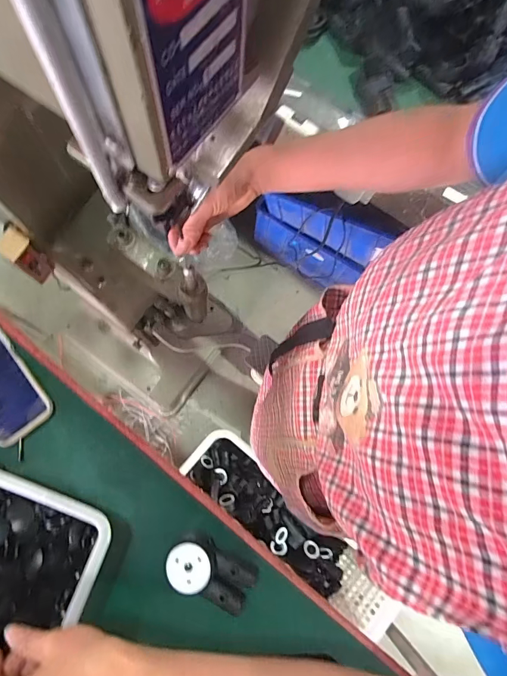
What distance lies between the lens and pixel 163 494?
0.461 m

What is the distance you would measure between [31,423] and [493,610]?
473 millimetres

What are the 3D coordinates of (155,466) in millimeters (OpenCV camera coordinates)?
(-132, 169, 471)

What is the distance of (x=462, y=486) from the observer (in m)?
0.189

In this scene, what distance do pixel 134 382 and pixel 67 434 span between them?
84.6 cm

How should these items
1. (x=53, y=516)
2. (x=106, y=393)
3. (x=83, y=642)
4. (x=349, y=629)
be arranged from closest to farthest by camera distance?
1. (x=83, y=642)
2. (x=53, y=516)
3. (x=349, y=629)
4. (x=106, y=393)

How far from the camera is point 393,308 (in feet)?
0.878

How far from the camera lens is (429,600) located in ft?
0.673

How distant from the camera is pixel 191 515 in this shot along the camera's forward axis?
1.501ft

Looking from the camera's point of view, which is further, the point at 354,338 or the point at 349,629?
the point at 349,629

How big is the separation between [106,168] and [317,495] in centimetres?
42.8

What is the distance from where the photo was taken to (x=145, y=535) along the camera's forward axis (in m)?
0.452

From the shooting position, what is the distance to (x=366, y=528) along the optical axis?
258 millimetres

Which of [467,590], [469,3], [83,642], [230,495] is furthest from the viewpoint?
[230,495]

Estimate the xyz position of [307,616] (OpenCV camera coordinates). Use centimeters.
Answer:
(5.8, 32.5, 43.2)

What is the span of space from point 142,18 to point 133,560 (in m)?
0.515

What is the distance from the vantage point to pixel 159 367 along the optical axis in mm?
1245

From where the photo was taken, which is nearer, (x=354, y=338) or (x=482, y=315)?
(x=482, y=315)

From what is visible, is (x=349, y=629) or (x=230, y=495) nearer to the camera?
(x=349, y=629)

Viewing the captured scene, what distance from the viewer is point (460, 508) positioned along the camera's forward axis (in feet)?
0.623

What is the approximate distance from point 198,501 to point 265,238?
1179mm

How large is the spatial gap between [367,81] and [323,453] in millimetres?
719

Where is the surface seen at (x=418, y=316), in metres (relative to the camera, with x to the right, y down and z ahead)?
(0.098, -0.012, 0.238)
